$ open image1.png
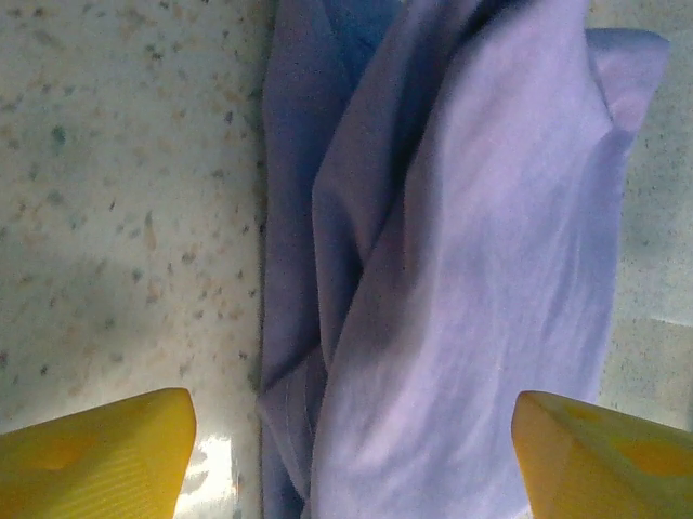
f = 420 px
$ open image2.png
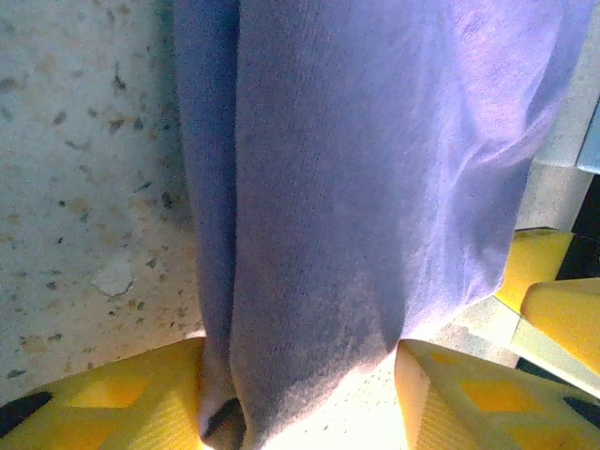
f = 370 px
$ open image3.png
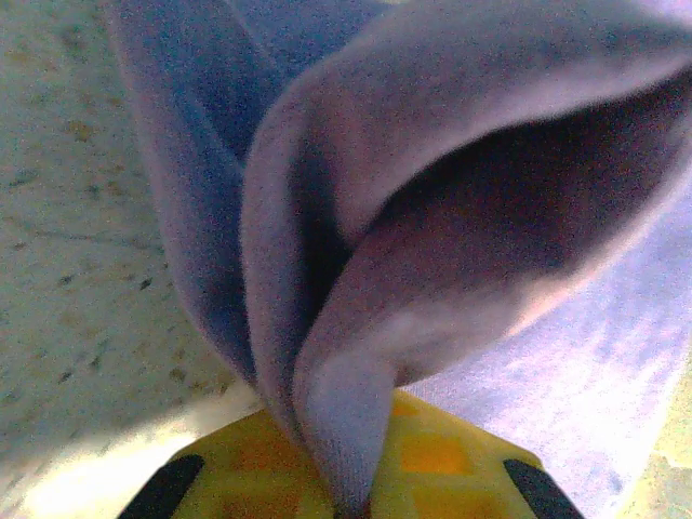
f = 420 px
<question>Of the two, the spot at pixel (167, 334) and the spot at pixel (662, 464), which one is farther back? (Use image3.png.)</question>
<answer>the spot at pixel (662, 464)</answer>
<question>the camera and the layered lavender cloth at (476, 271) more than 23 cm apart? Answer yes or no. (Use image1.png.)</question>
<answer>no</answer>
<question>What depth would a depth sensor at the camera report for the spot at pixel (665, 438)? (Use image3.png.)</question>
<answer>~29.1 cm</answer>
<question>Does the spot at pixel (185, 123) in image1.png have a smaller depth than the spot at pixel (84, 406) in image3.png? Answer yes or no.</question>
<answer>no</answer>
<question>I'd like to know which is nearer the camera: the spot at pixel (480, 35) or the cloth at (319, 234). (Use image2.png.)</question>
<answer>the cloth at (319, 234)</answer>
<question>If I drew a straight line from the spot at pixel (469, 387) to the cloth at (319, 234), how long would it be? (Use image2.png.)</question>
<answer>~4.1 cm</answer>
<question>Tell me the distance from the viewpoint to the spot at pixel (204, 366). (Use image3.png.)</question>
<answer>~9.6 cm</answer>
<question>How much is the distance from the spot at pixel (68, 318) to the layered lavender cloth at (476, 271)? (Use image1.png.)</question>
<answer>~10.8 cm</answer>
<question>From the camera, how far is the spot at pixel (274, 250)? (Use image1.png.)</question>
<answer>~12.1 cm</answer>
